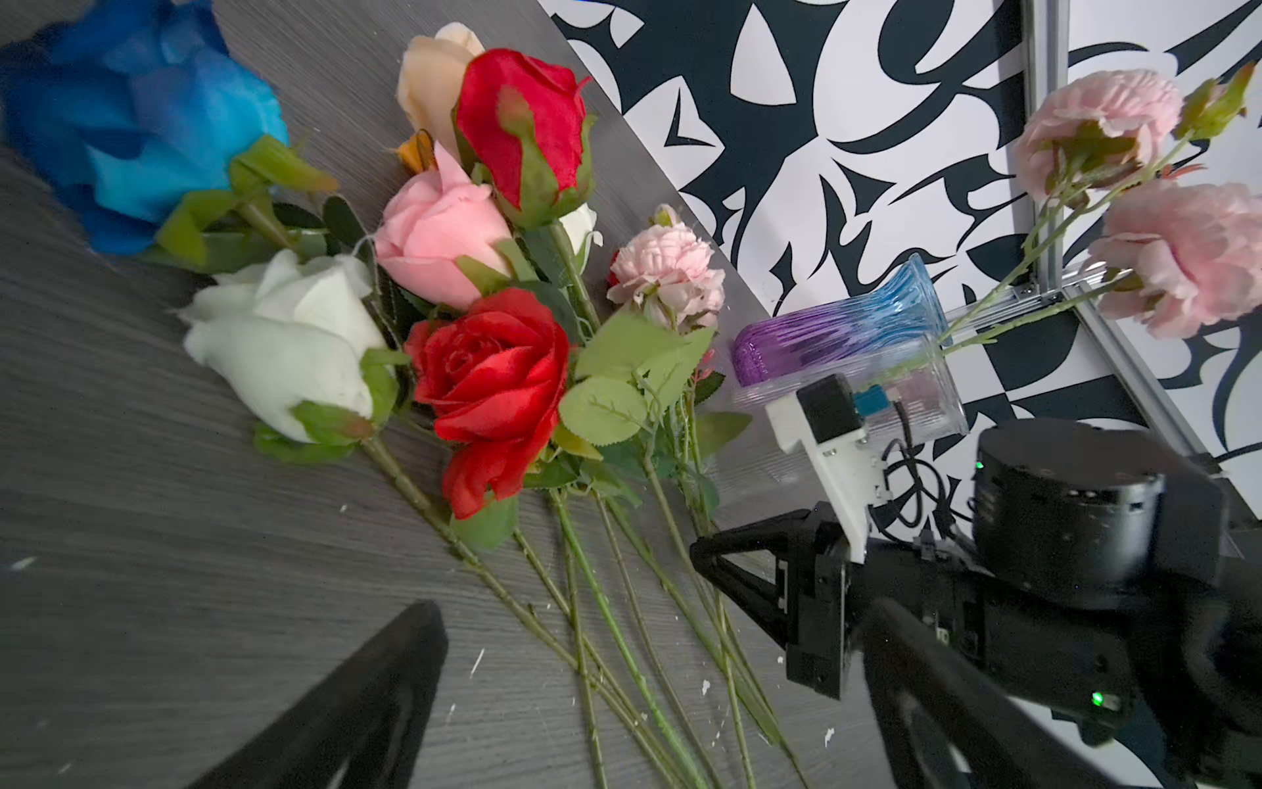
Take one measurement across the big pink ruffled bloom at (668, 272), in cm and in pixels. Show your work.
Physical span ≈ 8.6 cm
Edges: (620, 249), (723, 299)
Span in pixels = √((723 - 620)² + (299 - 249)²) = 114 px
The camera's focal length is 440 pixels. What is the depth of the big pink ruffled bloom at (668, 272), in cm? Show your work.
Distance from the camera = focal length × physical span / span in pixels = 440 × 8.6 / 114 = 33.2 cm
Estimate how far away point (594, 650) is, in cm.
23.5
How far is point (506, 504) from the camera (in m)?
0.193
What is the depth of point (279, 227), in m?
0.138
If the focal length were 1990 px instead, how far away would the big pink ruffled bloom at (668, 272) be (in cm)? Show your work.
Distance from the camera = focal length × physical span / span in pixels = 1990 × 8.6 / 114 = 150.1 cm
